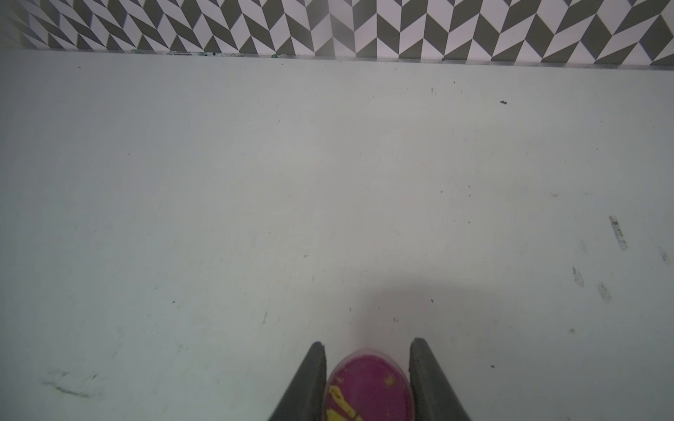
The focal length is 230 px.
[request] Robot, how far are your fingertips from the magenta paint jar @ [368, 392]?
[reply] 13 millimeters
